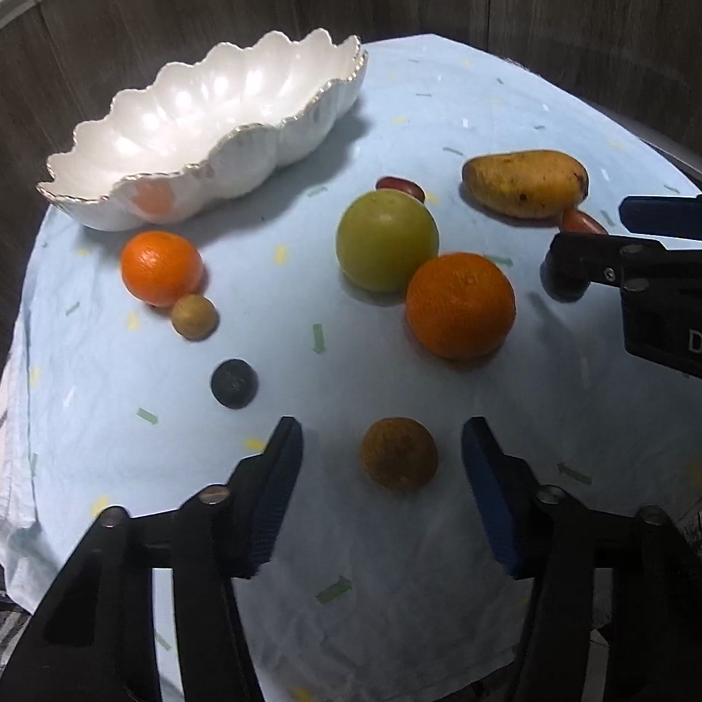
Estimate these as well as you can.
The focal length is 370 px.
I'd like to know which is nearer the camera: the white scalloped bowl at (181, 143) or the light blue cloth at (424, 616).
=> light blue cloth
I'd like the distance from the camera to the brown fruit at (397, 452). Measure in cm.
=> 11.9
I'd like to know the width of the brown fruit at (397, 452). Measure in cm.
=> 2.7
Between the light blue cloth at (424, 616) and the brown fruit at (397, 452), how far is it in cm?
=> 6.5
